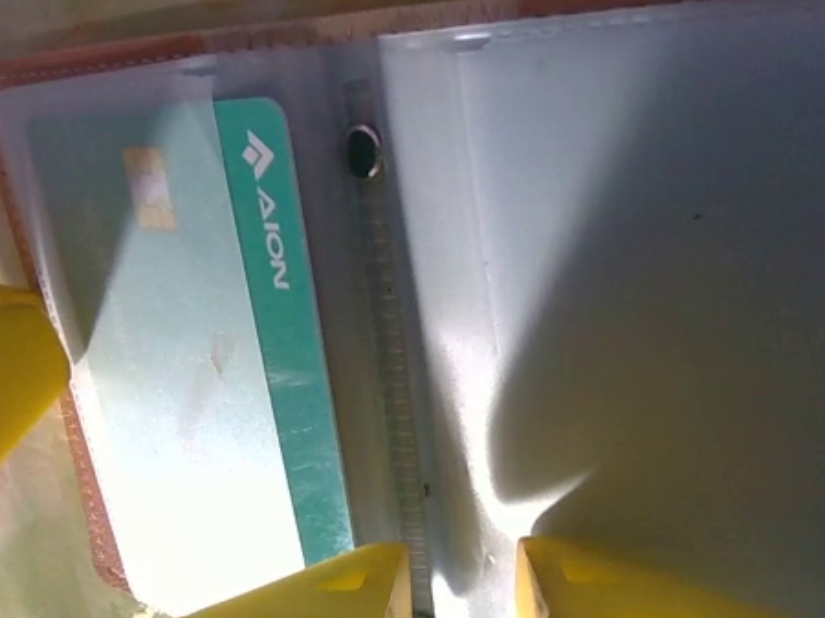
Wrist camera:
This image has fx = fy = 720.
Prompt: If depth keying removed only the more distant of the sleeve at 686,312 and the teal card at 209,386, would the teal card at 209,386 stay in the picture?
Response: No.

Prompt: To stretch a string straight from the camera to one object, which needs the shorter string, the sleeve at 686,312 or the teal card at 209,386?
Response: The sleeve.

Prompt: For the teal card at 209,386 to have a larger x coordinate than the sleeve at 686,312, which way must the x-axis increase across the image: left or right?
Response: Left.

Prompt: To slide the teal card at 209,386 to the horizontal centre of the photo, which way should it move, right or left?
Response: Right.

